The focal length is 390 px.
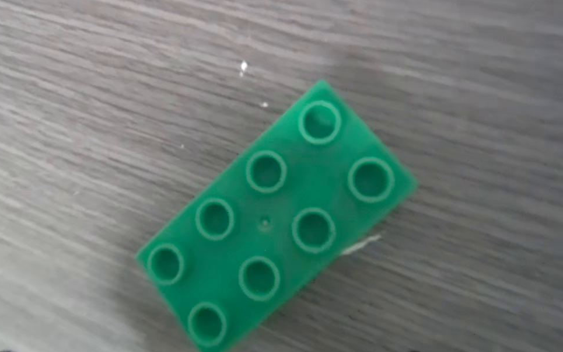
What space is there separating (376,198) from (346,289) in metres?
0.037

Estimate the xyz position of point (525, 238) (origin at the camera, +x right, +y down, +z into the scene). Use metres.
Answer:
(0.058, 0.014, 0.109)

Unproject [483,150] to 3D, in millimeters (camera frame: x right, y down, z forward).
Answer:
(50, -7, 110)

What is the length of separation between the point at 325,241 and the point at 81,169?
83mm

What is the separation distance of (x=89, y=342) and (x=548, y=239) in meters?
0.130

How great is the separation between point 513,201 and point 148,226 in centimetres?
9.9

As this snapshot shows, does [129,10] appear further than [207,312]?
Yes

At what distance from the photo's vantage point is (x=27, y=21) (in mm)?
123

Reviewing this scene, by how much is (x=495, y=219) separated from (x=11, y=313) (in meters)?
0.148

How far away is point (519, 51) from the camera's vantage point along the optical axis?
11.0 cm

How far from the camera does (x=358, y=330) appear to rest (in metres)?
0.112

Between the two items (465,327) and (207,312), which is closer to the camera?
(207,312)

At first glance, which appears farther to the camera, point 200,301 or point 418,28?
point 418,28

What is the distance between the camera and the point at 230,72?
11.6cm

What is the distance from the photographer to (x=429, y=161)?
0.111 metres

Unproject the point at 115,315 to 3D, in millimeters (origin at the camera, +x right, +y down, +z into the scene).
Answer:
(-52, 41, 119)

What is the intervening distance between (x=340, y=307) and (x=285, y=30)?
74 mm

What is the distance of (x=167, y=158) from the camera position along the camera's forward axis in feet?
0.386

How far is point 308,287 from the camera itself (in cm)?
11.4

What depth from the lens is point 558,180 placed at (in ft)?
0.357

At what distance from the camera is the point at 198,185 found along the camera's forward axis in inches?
4.60
